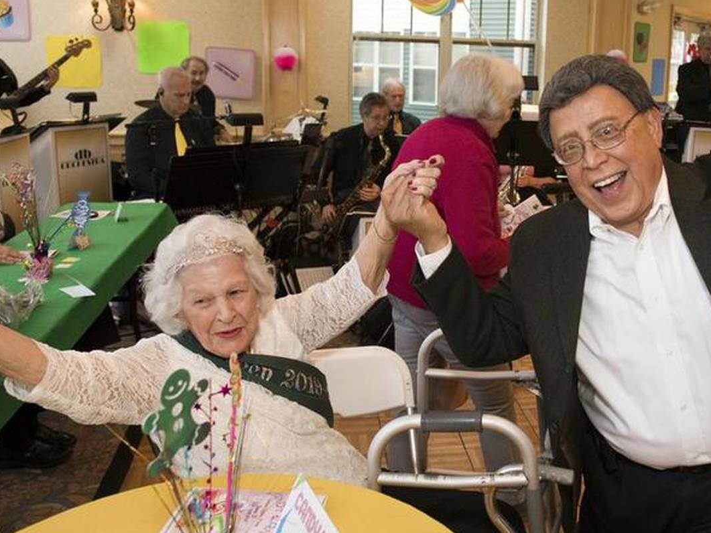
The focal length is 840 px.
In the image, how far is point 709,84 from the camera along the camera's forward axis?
278 inches

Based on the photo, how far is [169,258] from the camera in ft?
6.47

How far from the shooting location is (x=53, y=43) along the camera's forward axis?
311 inches

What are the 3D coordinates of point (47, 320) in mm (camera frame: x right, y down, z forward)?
(-901, 159, 2514)

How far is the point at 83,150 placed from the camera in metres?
4.64

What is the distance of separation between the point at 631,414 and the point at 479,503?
1.65 feet

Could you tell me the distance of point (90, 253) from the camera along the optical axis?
3.48 metres

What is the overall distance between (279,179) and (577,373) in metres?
3.44

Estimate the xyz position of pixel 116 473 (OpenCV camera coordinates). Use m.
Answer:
(-0.93, 0.81, 3.33)

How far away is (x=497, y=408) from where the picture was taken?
2.68m

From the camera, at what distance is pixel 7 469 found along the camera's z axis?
11.5 feet

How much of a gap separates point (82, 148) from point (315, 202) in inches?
67.7

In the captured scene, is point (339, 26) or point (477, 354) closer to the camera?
point (477, 354)

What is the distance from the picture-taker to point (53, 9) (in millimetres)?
7869

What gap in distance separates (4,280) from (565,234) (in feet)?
6.52

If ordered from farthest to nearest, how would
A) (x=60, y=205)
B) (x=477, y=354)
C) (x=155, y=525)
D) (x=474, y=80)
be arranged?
1. (x=60, y=205)
2. (x=474, y=80)
3. (x=477, y=354)
4. (x=155, y=525)

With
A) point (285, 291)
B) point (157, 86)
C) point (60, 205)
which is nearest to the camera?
point (60, 205)

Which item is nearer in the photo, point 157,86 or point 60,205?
point 60,205

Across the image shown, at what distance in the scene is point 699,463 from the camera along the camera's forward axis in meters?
1.65

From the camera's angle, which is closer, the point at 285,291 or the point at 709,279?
the point at 709,279

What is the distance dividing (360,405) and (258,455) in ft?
1.37

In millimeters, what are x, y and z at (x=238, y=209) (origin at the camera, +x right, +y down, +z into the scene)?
(-648, -316, 4709)

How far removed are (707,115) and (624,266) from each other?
6.13m
